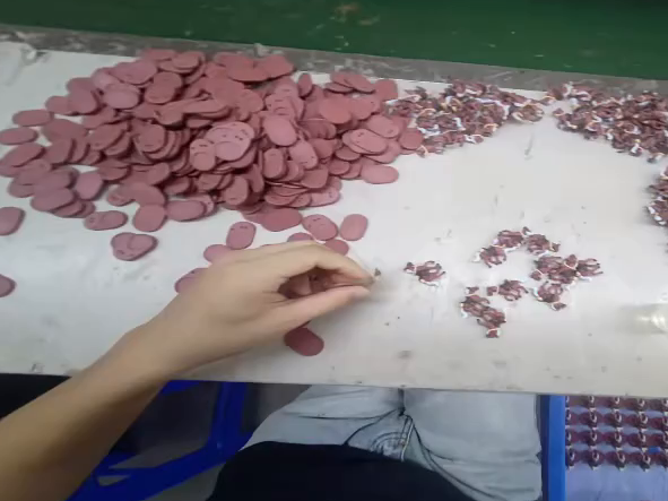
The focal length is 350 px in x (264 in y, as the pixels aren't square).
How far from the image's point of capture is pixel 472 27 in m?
0.387

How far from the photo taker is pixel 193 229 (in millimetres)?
403

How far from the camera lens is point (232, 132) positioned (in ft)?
1.170

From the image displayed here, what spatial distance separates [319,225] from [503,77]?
286mm

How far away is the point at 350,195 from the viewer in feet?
1.202

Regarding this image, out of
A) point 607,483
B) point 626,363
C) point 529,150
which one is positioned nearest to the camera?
point 626,363

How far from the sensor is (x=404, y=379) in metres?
0.302

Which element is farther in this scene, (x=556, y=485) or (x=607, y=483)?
(x=607, y=483)

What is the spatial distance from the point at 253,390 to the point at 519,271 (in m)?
0.904

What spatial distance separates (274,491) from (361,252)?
404mm

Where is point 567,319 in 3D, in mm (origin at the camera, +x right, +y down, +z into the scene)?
(199, 82, 265)

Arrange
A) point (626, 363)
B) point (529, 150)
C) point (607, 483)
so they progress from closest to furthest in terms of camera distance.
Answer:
1. point (626, 363)
2. point (529, 150)
3. point (607, 483)

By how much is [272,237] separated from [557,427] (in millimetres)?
423

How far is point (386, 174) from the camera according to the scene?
35.5 cm

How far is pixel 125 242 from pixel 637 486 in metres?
0.728

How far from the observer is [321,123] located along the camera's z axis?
35.7cm

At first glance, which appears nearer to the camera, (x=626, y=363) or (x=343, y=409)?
(x=626, y=363)

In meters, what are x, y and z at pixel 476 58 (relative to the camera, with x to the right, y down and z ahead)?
(0.152, -0.286, 0.372)

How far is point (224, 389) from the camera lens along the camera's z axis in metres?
1.012

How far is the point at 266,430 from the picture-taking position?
459 mm

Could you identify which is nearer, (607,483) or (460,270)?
(460,270)

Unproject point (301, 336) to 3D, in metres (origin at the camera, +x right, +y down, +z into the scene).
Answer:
(-0.023, 0.099, 0.340)

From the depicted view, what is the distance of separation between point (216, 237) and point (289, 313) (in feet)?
0.520
